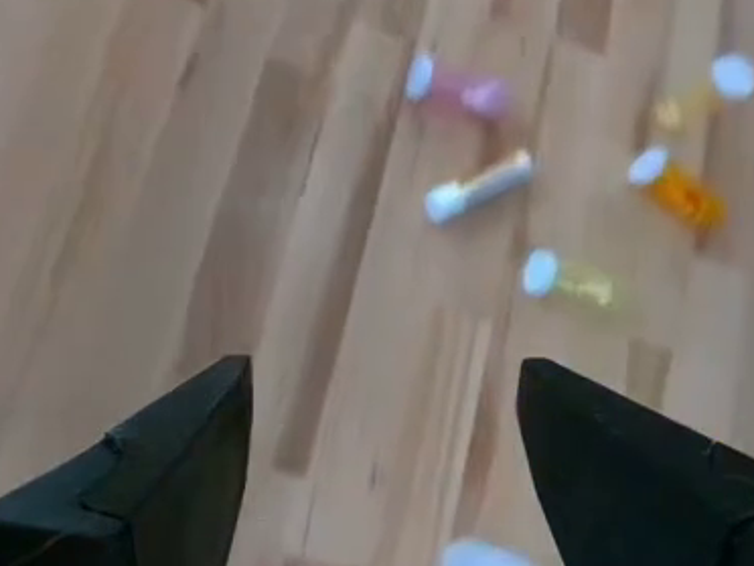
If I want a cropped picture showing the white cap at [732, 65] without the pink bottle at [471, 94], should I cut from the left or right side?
left
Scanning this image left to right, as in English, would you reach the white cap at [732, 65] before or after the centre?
after
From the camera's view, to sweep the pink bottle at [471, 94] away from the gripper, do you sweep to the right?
yes
